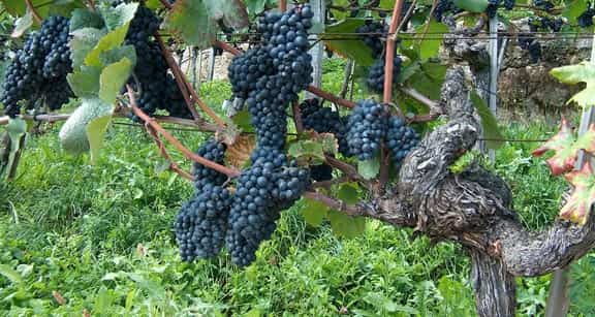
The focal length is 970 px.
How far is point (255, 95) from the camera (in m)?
1.237
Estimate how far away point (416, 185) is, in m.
1.217
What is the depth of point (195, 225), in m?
1.300
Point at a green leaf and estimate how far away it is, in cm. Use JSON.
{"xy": [488, 122], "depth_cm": 142.6}
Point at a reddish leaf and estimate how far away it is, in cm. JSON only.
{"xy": [560, 150], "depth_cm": 106.2}
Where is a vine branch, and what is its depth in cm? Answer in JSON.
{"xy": [177, 141], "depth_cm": 126.6}
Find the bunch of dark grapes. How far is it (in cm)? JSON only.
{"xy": [274, 72], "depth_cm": 124.0}
